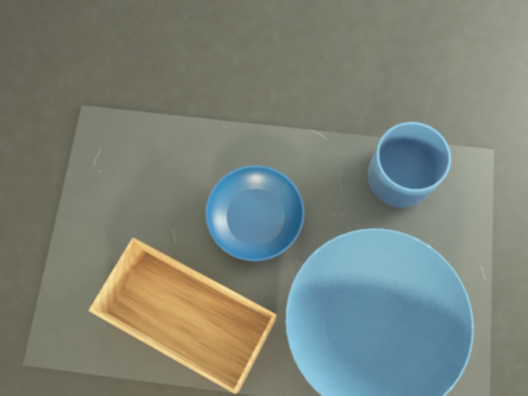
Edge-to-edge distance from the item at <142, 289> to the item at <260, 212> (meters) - 0.031 m
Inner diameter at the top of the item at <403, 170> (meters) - 0.064 m
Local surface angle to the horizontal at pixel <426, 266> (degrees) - 69 deg
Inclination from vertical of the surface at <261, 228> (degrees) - 90 deg
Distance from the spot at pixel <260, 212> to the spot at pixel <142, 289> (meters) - 0.137 m
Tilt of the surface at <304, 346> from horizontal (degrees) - 54 deg
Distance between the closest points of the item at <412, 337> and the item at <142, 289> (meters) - 0.009 m
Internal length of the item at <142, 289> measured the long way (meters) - 0.142 m
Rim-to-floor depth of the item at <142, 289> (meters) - 0.052 m
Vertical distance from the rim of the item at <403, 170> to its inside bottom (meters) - 0.052 m
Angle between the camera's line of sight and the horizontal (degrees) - 74 deg
